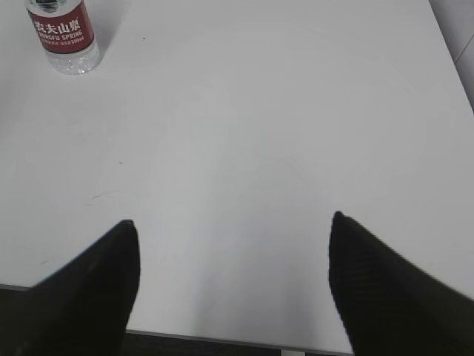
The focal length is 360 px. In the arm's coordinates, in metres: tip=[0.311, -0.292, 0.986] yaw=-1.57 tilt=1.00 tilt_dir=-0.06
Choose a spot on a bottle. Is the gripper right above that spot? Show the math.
Bottle: pixel (61, 22)
Going straight down, the gripper lands at: (208, 335)
Gap right in the picture ≈ -0.173 m
Gap up in the picture ≈ 0.312 m
Picture right, in the arm's axes = (cos(yaw), sin(yaw)) = (cos(-1.57), sin(-1.57)) = (0.001, -1.000)
Picture up, in the arm's axes = (-sin(yaw), cos(yaw)) = (1.000, 0.001)
Move = gap right × picture right + gap up × picture up = -0.173 × (0.001, -1.000) + 0.312 × (1.000, 0.001) = (0.312, 0.173) m
Goal = tip + move = (0.311, -0.292) + (0.312, 0.173) = (0.623, -0.119) m
Length of the move = √(0.312² + 0.173²) = 0.357 m
Lined up (within 0.02 m)? 0.357 ≥ 0.02, so no
